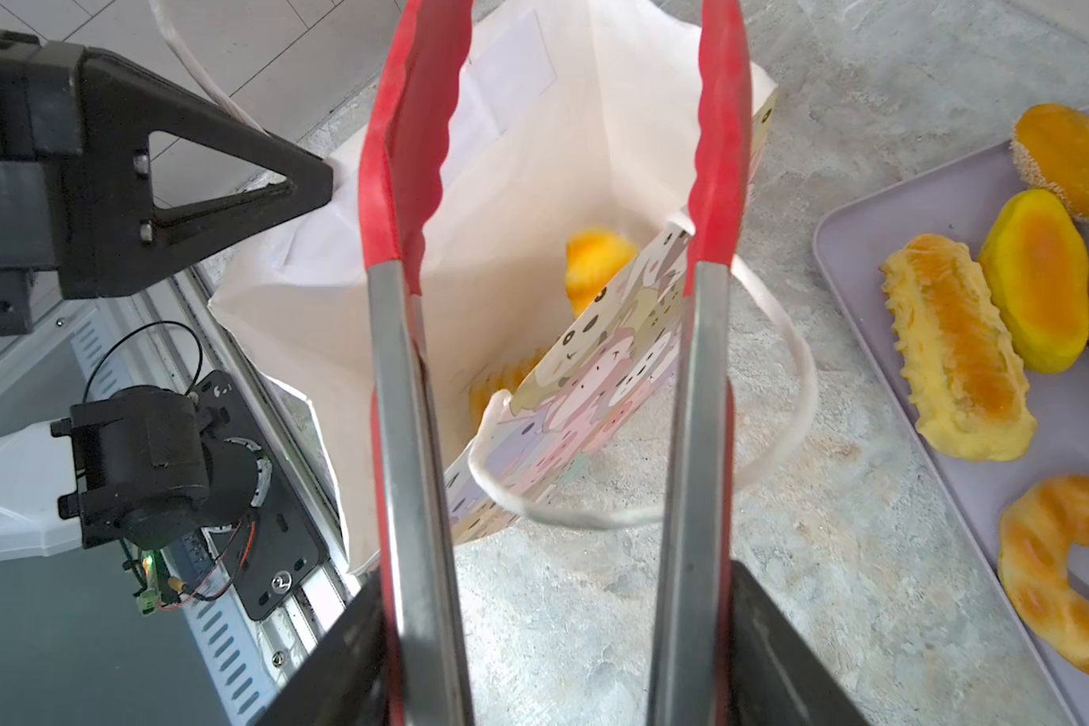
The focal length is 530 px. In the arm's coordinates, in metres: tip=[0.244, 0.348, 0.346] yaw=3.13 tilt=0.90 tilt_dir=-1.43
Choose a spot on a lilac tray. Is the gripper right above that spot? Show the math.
Lilac tray: pixel (866, 231)
Going straight down, the gripper lands at: (637, 551)
Error right in the image: about 0.198 m
Error up in the image: about 0.217 m
Image right, in the arm's axes = (cos(yaw), sin(yaw)) = (cos(3.13), sin(3.13)) = (-1.000, 0.012)
Image up, in the arm's axes = (-sin(yaw), cos(yaw)) = (-0.012, -1.000)
Move = error right * image right + error up * image up = 0.198 * (-1.000, 0.012) + 0.217 * (-0.012, -1.000) = (-0.201, -0.215) m
New position = tip + move = (0.244, 0.348) + (-0.201, -0.215) = (0.043, 0.133) m
Length of the move = sqrt((-0.201)^2 + (-0.215)^2) = 0.294 m
Lined up (within 0.02 m)? 0.294 >= 0.02, so no
